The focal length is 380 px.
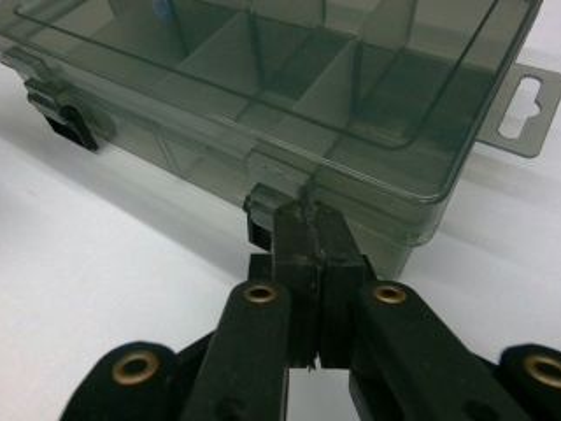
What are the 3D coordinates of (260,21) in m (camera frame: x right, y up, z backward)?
(-0.008, 0.078, -0.156)

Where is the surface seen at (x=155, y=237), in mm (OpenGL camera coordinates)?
(-49, -11, -148)

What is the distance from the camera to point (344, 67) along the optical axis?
0.458 feet

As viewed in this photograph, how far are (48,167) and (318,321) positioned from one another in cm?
15.8

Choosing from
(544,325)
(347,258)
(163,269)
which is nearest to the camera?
(347,258)

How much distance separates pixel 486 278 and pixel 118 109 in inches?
5.61

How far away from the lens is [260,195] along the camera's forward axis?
0.099 meters

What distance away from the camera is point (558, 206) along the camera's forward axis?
141 millimetres

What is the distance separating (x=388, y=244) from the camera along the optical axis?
9.2 centimetres

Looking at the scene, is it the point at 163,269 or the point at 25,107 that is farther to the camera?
the point at 25,107

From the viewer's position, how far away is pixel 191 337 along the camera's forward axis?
0.123 meters

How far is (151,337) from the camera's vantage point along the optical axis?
0.126 metres

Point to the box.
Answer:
[251, 86]

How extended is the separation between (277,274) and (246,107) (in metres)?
0.057

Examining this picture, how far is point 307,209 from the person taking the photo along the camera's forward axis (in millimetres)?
91

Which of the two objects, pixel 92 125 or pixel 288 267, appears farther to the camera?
pixel 92 125

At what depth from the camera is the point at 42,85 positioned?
0.499 feet

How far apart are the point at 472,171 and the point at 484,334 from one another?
65 millimetres
